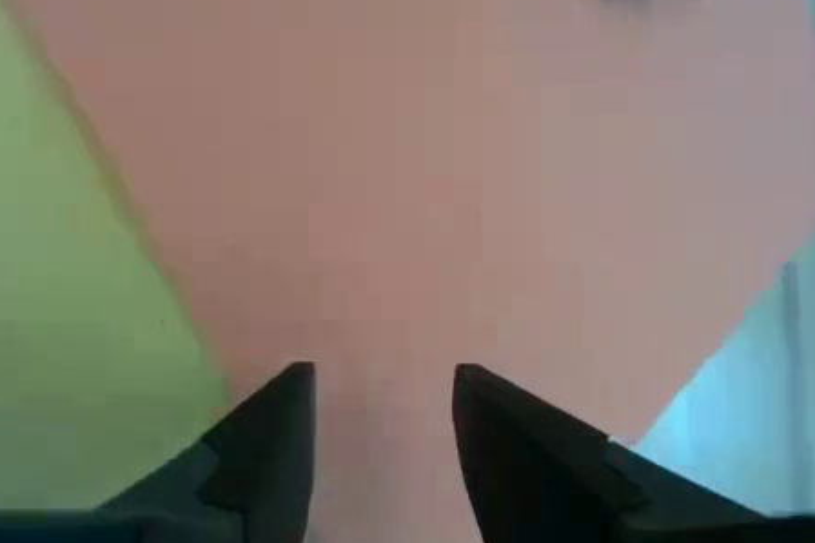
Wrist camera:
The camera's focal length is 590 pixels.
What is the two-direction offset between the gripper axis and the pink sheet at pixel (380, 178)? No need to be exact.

left: 0cm; up: 3cm

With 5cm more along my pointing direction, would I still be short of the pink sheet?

no

